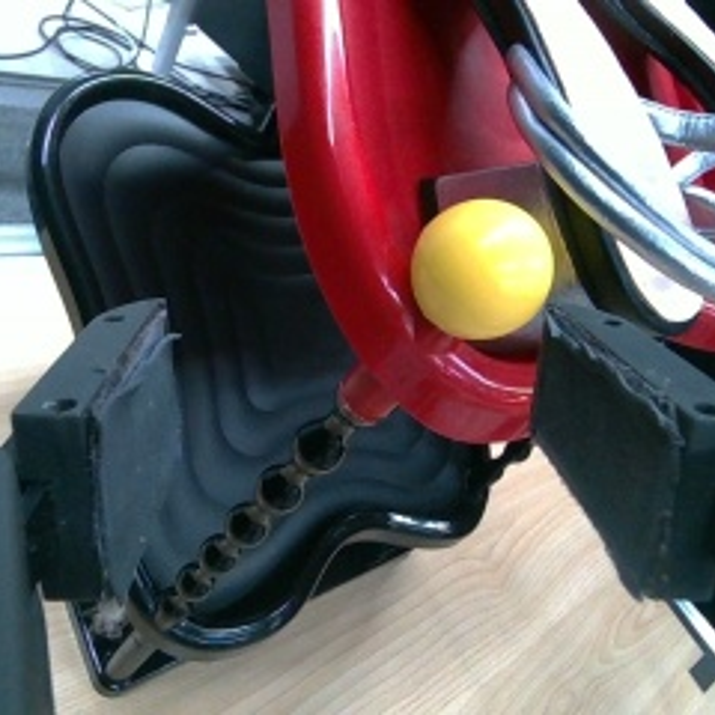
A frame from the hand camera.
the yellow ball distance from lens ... 138 millimetres.
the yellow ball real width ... 30 millimetres.
